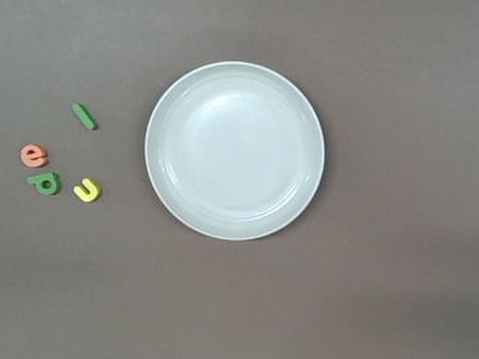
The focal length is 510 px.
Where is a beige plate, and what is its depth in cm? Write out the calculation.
Pixel: (234, 151)
Opposite edges: (145, 150), (324, 150)
Size in pixels = 324 - 145 = 179 px
Physical size ≈ 20.0 cm
Distance from the camera = focal length · physical size / size in pixels = 510 · 20.0 / 179 = 57.0 cm
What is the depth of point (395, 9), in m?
0.554
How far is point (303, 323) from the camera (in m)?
0.624
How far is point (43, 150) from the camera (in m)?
0.580
